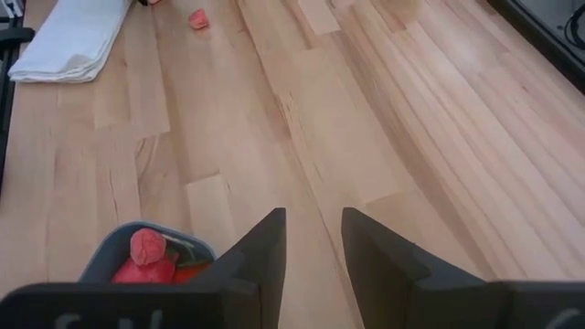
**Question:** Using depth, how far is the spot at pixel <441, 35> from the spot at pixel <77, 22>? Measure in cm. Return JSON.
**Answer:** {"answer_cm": 56.3}

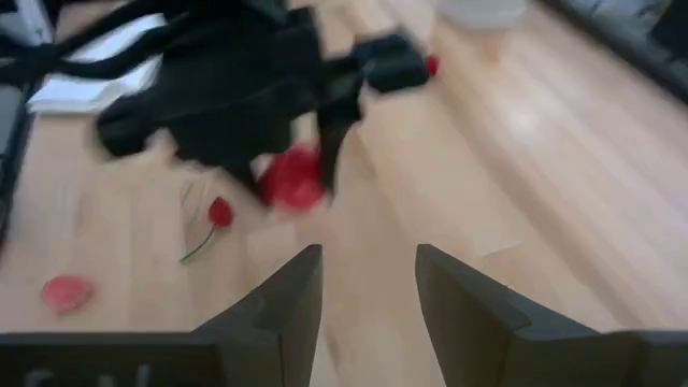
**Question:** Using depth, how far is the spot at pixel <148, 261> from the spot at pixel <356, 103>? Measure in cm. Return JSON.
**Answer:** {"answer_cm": 22.6}

